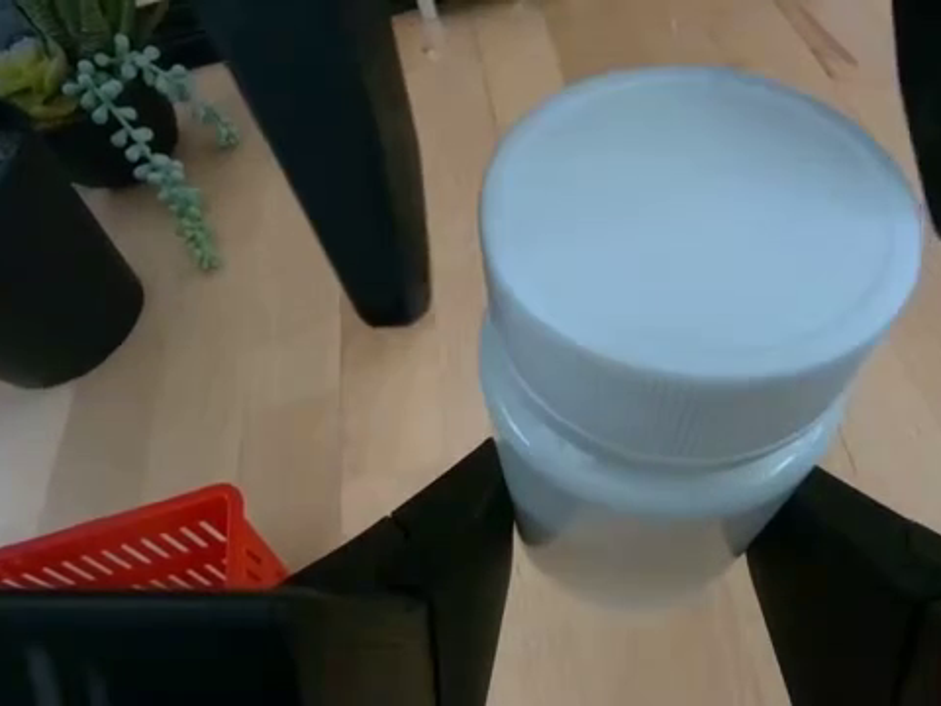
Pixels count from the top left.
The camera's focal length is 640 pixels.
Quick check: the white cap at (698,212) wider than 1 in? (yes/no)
Yes.
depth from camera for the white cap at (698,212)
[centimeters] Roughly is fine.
6 cm.
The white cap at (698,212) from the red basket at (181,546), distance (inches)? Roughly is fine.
9 in.
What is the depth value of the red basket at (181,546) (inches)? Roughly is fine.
9 in.
